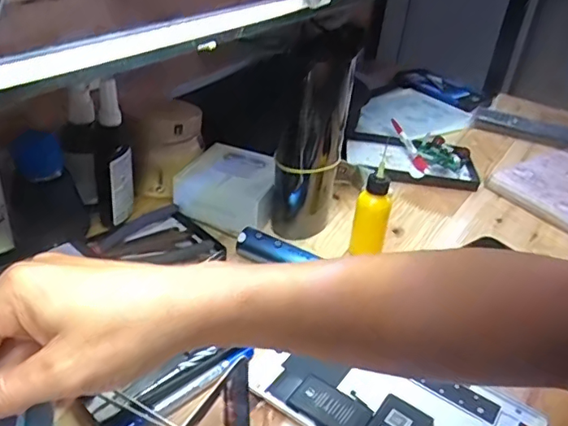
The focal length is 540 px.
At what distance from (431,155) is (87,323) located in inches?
21.46

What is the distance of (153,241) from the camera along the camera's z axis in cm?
55.3

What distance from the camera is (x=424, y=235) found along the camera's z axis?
592mm

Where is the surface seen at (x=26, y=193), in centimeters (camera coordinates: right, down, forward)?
(-23.4, -1.7, 48.8)

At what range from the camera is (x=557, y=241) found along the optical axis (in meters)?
0.600

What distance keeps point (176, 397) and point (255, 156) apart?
29.9 cm

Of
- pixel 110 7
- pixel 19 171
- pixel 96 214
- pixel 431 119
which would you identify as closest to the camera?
pixel 110 7

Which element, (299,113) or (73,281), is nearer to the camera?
(73,281)

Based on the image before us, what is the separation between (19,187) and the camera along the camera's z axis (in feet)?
1.583

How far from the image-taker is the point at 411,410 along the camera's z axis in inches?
15.78

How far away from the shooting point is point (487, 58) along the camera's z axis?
96.7 centimetres

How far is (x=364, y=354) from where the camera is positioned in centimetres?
30.0

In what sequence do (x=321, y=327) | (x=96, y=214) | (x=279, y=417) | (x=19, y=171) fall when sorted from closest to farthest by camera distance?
(x=321, y=327), (x=279, y=417), (x=19, y=171), (x=96, y=214)

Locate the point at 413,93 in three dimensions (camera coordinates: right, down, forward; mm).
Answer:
(214, -199, 892)

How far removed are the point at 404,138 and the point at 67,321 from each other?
583mm

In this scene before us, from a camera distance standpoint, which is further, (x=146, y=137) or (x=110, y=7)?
(x=146, y=137)

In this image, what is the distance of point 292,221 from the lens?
1.919ft

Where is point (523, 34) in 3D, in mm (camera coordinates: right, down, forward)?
(605, -450, 1357)

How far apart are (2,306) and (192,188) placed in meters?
0.340

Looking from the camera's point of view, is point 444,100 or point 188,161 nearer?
point 188,161

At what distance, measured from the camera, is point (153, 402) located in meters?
0.391

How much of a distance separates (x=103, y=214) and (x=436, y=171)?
417 millimetres

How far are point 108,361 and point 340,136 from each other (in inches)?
14.37
